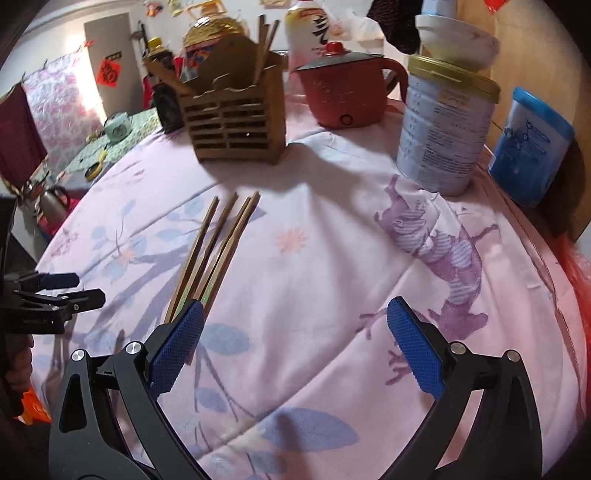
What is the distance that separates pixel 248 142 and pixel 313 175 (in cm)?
10.6

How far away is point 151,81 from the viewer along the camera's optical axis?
0.36 meters

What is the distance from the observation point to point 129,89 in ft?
6.00

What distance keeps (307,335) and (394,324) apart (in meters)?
0.08

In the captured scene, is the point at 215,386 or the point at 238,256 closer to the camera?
the point at 215,386

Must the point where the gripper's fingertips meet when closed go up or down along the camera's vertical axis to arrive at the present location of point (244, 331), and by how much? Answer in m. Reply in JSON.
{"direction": "down", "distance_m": 0.039}

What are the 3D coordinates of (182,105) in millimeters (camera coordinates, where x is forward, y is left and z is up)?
(266, 169, 193)

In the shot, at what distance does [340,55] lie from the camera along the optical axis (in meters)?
0.29

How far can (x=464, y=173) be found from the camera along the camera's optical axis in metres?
0.23

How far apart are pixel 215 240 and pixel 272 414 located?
0.574 feet

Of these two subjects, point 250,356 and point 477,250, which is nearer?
point 250,356

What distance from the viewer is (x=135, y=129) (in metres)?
1.30

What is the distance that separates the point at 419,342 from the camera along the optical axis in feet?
0.24

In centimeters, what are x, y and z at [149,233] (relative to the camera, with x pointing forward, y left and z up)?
(24.2, 18.4, 0.4)

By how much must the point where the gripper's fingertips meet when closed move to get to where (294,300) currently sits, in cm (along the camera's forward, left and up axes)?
(5.2, 0.3, -1.6)

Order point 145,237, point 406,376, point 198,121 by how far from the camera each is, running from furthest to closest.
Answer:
point 198,121
point 145,237
point 406,376

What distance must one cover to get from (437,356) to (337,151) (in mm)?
321

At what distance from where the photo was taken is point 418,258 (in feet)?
0.65

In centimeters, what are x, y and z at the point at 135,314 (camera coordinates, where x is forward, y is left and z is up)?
(17.1, 15.7, -7.6)

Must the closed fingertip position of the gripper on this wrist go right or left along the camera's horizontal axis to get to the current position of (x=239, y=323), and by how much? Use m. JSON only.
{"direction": "left", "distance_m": 0.047}

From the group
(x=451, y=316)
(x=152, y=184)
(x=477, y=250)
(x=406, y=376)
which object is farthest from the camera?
(x=152, y=184)

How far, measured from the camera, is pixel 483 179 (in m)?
0.25

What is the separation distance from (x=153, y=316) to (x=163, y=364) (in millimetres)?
139

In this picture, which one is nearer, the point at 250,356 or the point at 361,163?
the point at 250,356

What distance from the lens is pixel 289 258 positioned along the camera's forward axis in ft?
0.68

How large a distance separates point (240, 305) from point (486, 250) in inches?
10.37

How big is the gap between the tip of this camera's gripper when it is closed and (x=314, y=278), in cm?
6.5
